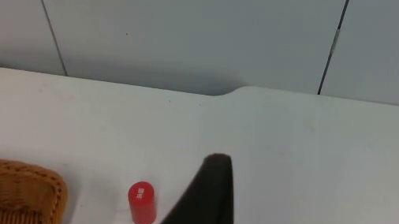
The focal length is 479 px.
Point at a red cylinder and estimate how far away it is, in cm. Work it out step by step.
Pixel: (141, 203)
Edges: (129, 205), (155, 203)
Apparent size = sqrt((155 - 129)^2 + (205 - 203)^2) = 26 px
Physical size: about 2.9 cm
Distance from the camera = focal length * physical size / apparent size = 479 * 2.9 / 26 = 53.4 cm
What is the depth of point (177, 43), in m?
0.69
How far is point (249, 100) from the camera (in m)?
0.73
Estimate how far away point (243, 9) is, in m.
0.63
